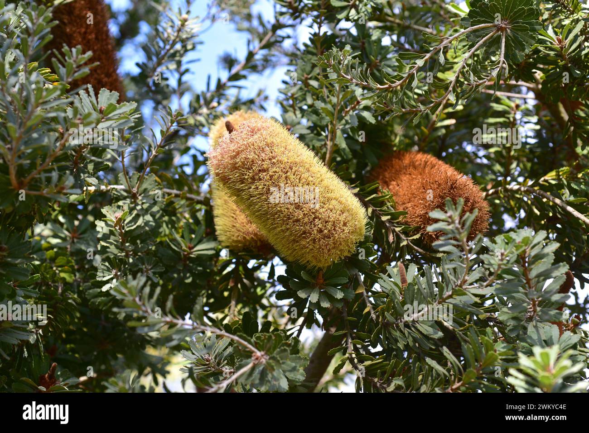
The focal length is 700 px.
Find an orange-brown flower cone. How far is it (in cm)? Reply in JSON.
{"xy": [429, 190], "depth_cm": 58.2}
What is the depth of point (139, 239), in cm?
64.9
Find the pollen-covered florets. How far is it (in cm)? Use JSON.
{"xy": [288, 193], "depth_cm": 53.0}
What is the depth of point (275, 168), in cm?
53.4
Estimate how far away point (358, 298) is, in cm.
58.3
